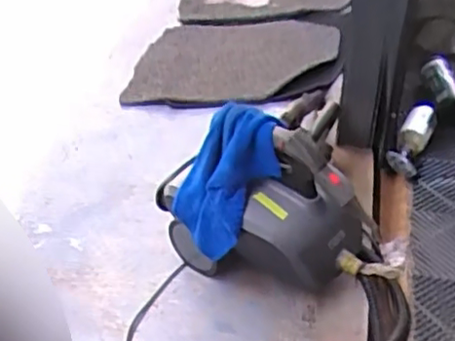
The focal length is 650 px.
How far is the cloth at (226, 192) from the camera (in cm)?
122.8
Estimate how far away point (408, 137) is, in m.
1.51
